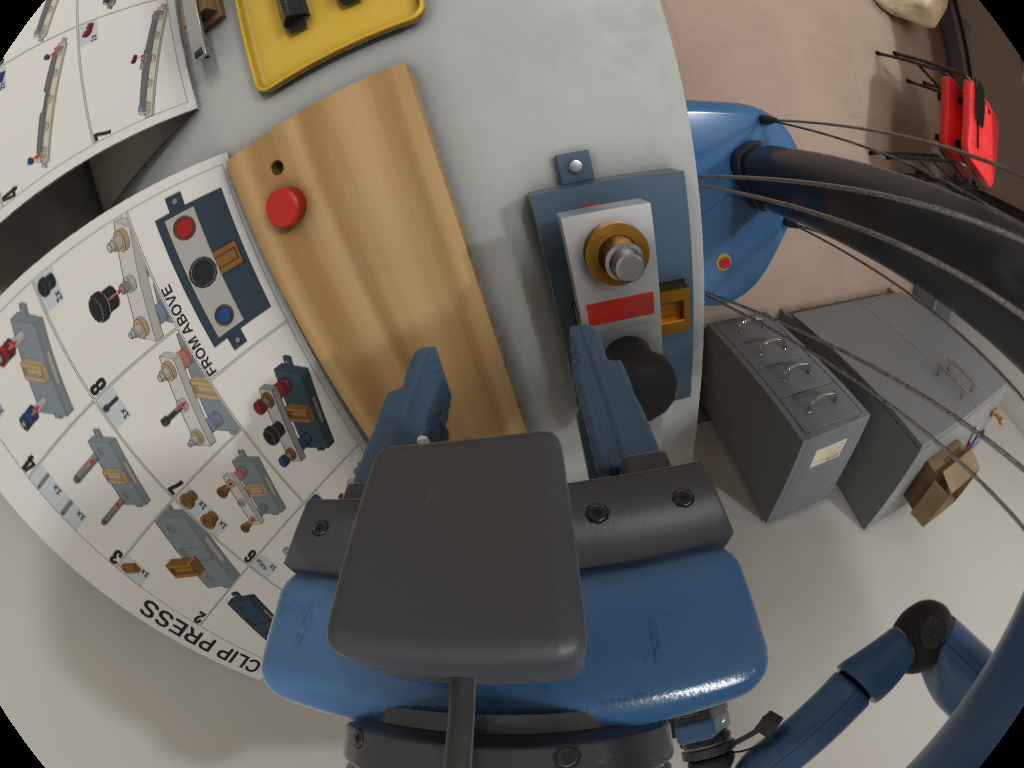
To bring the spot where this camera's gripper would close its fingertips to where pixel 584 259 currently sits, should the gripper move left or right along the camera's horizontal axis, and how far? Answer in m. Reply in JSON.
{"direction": "right", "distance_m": 0.040}

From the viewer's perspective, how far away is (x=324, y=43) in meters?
0.149

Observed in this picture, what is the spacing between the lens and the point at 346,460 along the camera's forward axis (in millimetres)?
348

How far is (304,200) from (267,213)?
0.096 feet

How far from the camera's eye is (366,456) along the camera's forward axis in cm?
10.2

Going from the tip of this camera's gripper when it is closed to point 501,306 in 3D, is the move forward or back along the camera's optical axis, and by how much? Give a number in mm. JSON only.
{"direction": "forward", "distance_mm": 127}

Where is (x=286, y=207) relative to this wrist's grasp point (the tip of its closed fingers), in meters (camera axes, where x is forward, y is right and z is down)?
(0.040, -0.154, -0.113)

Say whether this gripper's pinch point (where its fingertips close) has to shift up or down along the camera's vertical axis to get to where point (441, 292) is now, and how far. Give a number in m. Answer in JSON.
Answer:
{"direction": "up", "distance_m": 0.058}

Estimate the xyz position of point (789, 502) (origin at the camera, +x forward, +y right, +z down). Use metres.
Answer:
(0.867, 0.868, 0.371)

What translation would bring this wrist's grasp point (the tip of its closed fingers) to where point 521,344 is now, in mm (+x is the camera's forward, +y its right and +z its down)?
(148, 10, -24)

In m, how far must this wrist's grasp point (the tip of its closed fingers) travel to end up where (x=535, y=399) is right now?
0.187

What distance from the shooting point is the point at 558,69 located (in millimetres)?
177

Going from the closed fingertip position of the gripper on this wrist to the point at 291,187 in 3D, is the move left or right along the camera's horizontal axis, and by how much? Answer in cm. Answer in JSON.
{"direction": "left", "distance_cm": 15.3}

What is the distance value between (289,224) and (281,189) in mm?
27

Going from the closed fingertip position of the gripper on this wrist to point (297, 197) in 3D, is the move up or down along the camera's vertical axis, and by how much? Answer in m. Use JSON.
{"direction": "up", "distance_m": 0.119}

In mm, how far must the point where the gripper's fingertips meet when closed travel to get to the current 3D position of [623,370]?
57

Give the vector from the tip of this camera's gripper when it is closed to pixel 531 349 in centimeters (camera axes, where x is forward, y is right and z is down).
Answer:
(15.1, 1.9, -2.0)

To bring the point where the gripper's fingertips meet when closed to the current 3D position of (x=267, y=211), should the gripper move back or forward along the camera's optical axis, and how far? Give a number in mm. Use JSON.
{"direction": "forward", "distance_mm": 40}

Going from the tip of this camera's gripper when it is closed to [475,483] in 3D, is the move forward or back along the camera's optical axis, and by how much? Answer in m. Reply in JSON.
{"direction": "back", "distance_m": 0.109}
